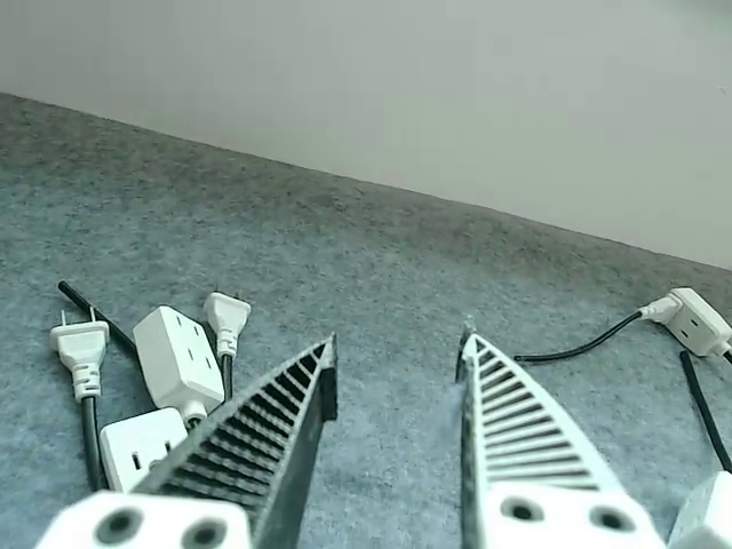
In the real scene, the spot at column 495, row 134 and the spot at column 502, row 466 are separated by 15 in, point to point.
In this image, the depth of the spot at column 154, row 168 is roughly 15 in.
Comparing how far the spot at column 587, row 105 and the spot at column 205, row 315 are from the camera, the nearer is the spot at column 205, row 315.
